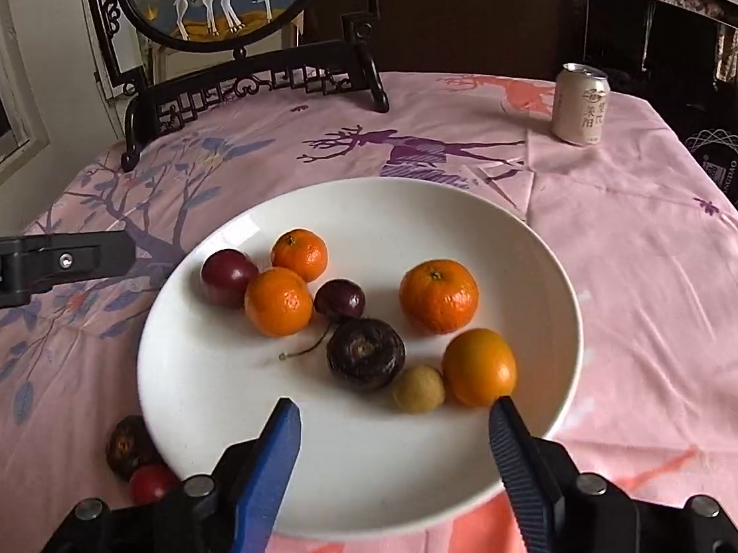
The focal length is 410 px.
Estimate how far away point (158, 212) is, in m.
0.37
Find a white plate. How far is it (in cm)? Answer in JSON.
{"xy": [375, 470], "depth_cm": 18.5}
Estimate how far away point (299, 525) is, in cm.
14.5
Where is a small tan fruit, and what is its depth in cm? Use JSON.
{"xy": [420, 386], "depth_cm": 19.3}
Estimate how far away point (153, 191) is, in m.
0.41
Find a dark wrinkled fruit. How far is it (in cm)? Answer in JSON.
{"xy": [364, 352], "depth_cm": 20.8}
